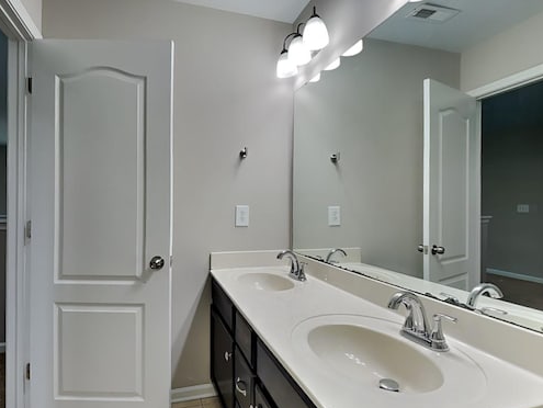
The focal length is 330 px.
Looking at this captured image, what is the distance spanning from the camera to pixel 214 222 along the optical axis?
2.05 metres

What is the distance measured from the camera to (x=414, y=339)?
3.44 ft

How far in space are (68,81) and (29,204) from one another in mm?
651

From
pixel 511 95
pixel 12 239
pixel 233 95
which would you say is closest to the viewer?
pixel 511 95

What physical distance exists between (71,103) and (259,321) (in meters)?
1.40

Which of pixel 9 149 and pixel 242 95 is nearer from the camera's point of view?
pixel 9 149

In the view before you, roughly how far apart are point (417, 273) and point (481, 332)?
33 centimetres

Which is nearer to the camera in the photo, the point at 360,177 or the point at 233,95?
the point at 360,177

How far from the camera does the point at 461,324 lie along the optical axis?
1.04 metres

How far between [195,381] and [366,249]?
4.48ft

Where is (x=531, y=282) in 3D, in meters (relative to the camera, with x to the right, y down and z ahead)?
(0.70, 0.21, 0.94)

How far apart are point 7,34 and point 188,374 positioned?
2108 mm

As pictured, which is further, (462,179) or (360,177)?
(360,177)

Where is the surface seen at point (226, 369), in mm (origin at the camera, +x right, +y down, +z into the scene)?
(-237, 854, 1659)

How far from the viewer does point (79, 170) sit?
1.58 meters

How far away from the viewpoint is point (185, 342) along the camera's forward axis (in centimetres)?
201

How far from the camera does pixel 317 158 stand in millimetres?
2016

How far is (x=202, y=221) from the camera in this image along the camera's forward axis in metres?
2.03

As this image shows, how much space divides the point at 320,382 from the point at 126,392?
4.29ft

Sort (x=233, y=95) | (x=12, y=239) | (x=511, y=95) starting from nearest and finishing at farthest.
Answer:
(x=511, y=95), (x=12, y=239), (x=233, y=95)

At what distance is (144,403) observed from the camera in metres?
1.61

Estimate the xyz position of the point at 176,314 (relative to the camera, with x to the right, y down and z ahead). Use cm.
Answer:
(-60, 68, 197)

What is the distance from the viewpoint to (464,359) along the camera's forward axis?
0.94 m
